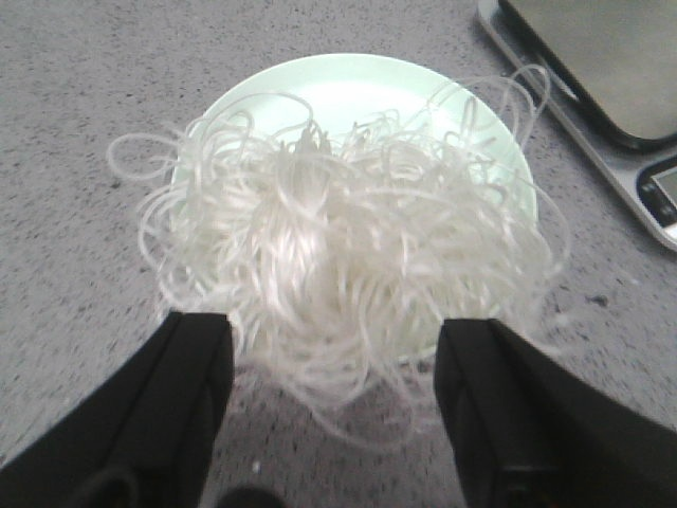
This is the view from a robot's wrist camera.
Q: is pixel (205, 62) behind pixel (293, 414) depth-wise
Return JSON.
A: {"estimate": true}
Q: what depth is pixel (116, 153) at
Measure in inches. Return JSON.
A: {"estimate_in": 11.6}
Q: Looking at this photo, what's the depth of pixel (548, 181) (inches)? Return JSON.
A: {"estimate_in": 11.5}
Q: Is the camera closer to pixel (339, 448) than to pixel (550, 270)? Return JSON.
A: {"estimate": true}
Q: How far does pixel (156, 119) lie from the point of view of this shot (inches)? Return JSON.
A: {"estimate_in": 12.1}
Q: Give an estimate of the distance between pixel (548, 181) and pixel (116, 153). Measure in inches. Return JSON.
A: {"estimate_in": 9.6}
Q: how far away is pixel (205, 62) from pixel (339, 448)
Measure in inches. Return JSON.
A: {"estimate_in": 9.5}
